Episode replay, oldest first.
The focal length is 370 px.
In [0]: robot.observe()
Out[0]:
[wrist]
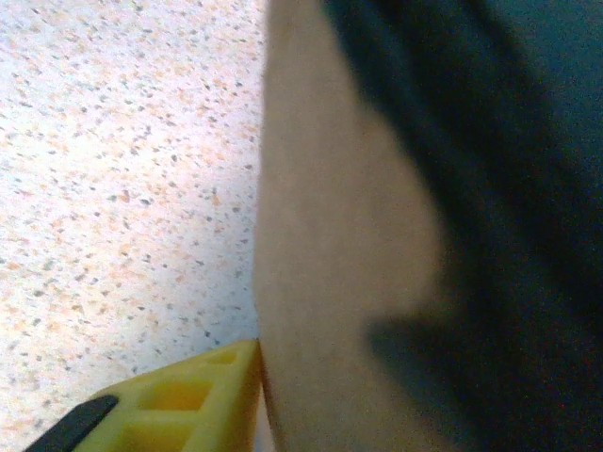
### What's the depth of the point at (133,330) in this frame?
about 15 cm

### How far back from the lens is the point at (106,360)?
about 14 cm

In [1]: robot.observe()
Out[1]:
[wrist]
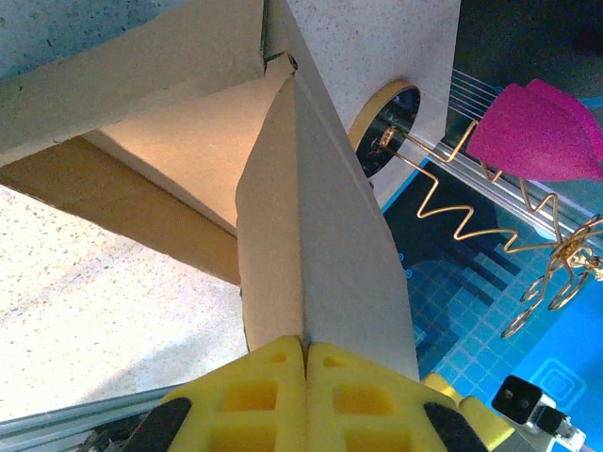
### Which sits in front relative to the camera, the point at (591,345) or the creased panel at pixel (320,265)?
the creased panel at pixel (320,265)

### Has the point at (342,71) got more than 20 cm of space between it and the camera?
yes

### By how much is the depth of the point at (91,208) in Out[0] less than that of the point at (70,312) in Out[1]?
16 cm

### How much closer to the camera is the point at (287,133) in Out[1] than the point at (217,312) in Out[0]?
4 cm

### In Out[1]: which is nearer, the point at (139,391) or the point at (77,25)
the point at (77,25)

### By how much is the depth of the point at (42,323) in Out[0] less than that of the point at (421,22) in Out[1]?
30 cm

